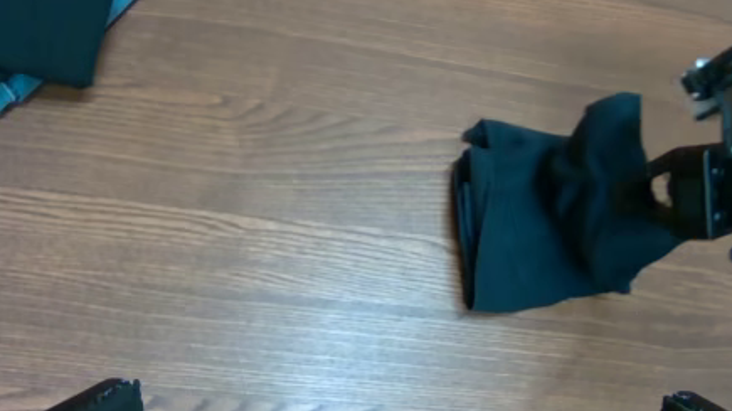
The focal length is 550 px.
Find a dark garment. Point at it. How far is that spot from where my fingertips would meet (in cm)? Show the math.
Where the fingertips would meet: pixel (397, 410), depth ~ 9.5 cm
Dark garment: pixel (559, 238), depth ~ 54.7 cm
Ahead = object depth - fingertip depth = 54.7 - 9.5 = 45.2 cm
Right of the fingertips ~ 15.8 cm
Down from the fingertips ~ -1.3 cm
Distance = sqrt(ahead**2 + right**2 + down**2) = sqrt(45.2**2 + 15.8**2 + (-1.3)**2) = 47.9 cm
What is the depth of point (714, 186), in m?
0.381
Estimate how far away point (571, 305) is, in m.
0.555
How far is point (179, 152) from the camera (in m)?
0.511
